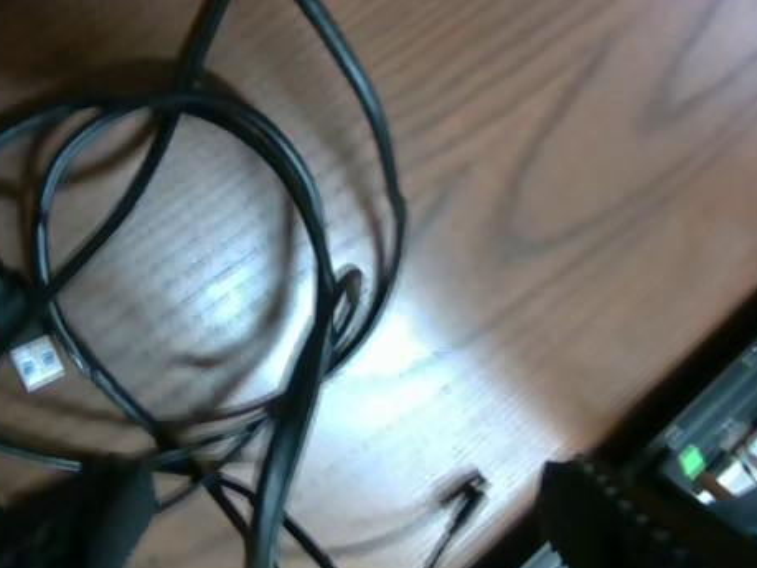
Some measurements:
(1) Am I right that the white tag is wider than 3 centimetres?
A. Yes
B. No
Solution: B. No
(2) Please report the distance between the lens and the white tag.
A. 3.0 centimetres
B. 5.3 centimetres
C. 9.4 centimetres
D. 16.7 centimetres
Solution: D. 16.7 centimetres
